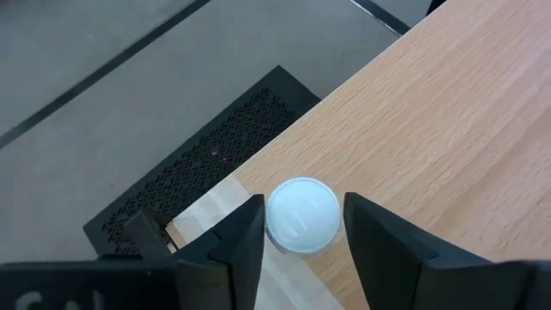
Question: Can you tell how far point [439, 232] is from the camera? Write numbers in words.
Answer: Fourteen centimetres

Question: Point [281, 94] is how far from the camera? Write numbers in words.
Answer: One hundred six centimetres

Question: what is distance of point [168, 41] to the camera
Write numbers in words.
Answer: One hundred forty-seven centimetres

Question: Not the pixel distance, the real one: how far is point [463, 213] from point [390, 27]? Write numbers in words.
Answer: One hundred thirty-nine centimetres

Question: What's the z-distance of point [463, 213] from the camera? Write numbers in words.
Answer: Fourteen centimetres

